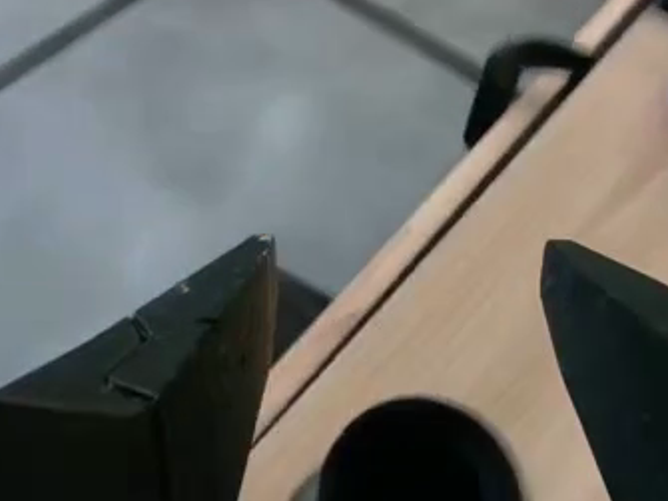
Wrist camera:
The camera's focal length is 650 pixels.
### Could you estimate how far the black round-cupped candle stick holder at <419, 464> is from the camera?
The depth is 242 mm.

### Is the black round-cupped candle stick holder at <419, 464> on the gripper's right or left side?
For the black round-cupped candle stick holder at <419, 464>, it's right.

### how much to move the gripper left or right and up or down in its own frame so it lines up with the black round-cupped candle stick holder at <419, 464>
The sideways and vertical offset from the gripper's axis to the black round-cupped candle stick holder at <419, 464> is 14 mm right and 132 mm down.

